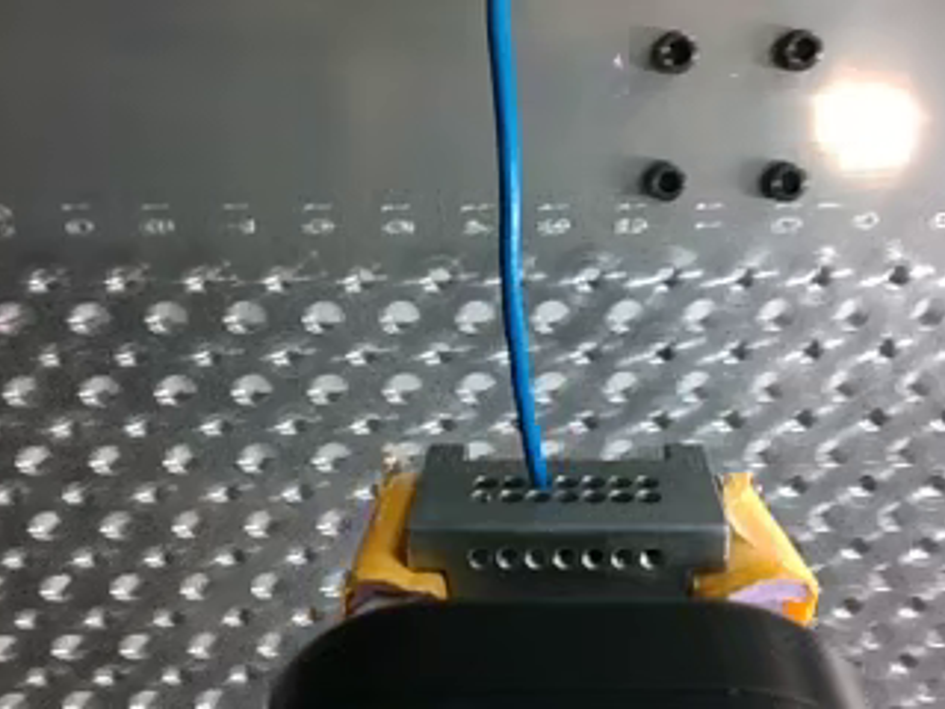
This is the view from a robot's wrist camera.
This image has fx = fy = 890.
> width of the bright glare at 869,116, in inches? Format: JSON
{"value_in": 1}
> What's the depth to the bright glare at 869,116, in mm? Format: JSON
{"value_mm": 220}
